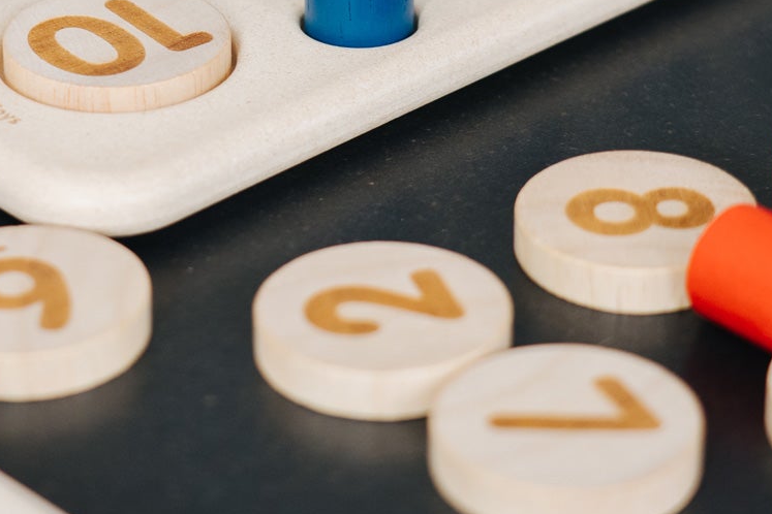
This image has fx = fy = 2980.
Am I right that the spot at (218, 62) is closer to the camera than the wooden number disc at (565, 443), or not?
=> no
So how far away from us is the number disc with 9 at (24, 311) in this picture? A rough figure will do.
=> Maybe 0.51 m.
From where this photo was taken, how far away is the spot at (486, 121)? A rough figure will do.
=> Estimated at 0.58 m.
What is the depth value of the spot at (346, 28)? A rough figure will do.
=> Approximately 0.59 m.
